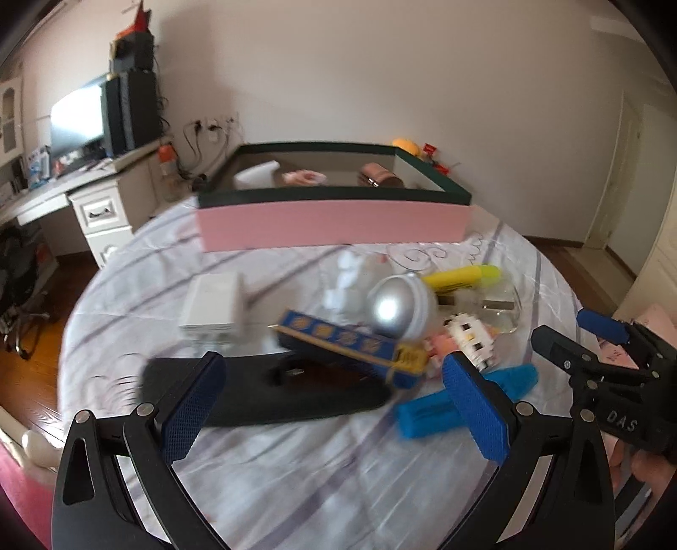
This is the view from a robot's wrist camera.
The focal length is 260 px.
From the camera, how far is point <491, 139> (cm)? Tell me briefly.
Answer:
I'd say 124.2 cm.
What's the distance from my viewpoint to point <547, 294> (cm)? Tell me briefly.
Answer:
Roughly 20.5 cm.
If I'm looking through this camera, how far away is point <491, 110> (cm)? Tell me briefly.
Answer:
111.7 cm, roughly.
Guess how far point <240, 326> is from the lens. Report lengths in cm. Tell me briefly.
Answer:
Estimated at 15.6 cm.
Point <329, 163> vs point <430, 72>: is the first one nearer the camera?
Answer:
Yes.
